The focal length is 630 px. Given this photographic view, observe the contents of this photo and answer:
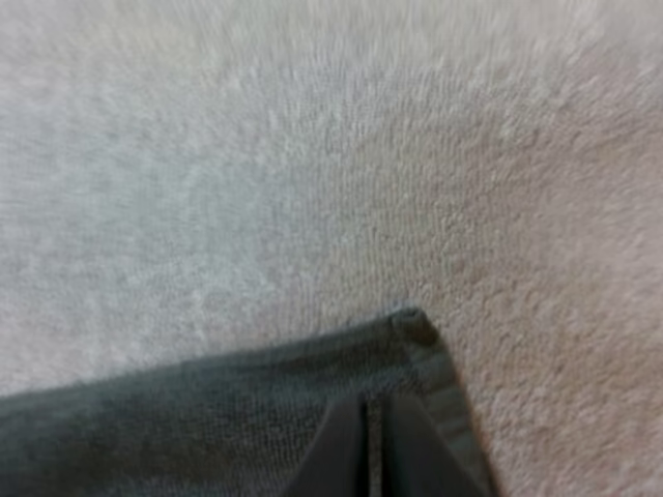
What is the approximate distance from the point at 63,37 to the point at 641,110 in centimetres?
24.1

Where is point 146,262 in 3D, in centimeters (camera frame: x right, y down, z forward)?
(-7.6, 0.2, 24.9)

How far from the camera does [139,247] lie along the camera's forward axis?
9.85 inches

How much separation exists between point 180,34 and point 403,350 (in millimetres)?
162

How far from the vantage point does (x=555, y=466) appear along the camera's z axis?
229 mm

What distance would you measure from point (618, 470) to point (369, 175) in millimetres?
143

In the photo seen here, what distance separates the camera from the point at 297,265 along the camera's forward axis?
0.25m

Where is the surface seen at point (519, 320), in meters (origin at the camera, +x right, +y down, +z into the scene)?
(0.068, 0.024, 0.239)

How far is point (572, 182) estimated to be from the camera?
0.25 metres

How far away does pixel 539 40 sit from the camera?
10.32 inches

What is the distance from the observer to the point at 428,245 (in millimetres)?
247

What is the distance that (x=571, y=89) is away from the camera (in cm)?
25.7

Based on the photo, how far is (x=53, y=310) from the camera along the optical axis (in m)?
0.25

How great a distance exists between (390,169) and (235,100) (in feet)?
0.23

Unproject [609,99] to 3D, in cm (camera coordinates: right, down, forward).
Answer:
(10.9, -6.4, 25.6)

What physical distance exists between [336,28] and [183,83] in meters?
0.07

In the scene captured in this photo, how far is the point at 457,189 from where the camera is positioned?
251 mm

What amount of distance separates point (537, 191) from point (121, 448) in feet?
0.60
